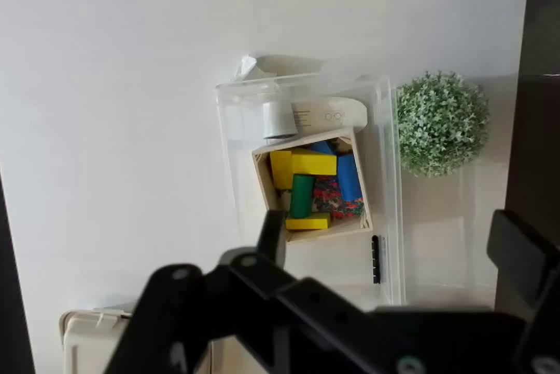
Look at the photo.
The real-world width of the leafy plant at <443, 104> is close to 9.7 cm.
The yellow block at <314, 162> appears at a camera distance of 50.8 cm.
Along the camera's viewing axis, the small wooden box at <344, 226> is 51.6 cm out.
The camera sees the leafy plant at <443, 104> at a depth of 41.1 cm.
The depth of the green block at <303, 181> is 51.8 cm.
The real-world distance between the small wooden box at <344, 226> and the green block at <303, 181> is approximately 8.4 cm.
